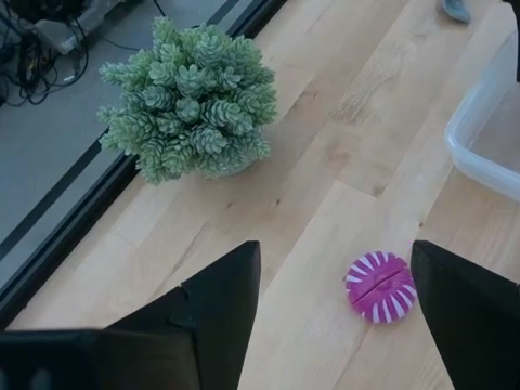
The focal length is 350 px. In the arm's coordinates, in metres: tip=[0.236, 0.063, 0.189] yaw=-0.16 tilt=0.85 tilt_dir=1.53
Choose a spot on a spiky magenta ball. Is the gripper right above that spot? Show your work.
Spiky magenta ball: pixel (379, 287)
Going straight down, the gripper lands at: (354, 336)
Offset right in the image ≈ 0.022 m
Offset up in the image ≈ 0.030 m
Image right, in the arm's axes = (cos(yaw), sin(yaw)) = (cos(-0.16), sin(-0.16)) = (0.987, -0.159)
Image up, in the arm's axes = (-sin(yaw), cos(yaw)) = (0.159, 0.987)
Move = offset right · image right + offset up · image up = 0.022 · (0.987, -0.159) + 0.030 · (0.159, 0.987) = (0.026, 0.026) m
Target = tip + move = (0.236, 0.063) + (0.026, 0.026) = (0.262, 0.089) m
Length of the move = √(0.026² + 0.026²) = 0.037 m
Lined up (within 0.02 m)? 0.037 ≥ 0.02, so no
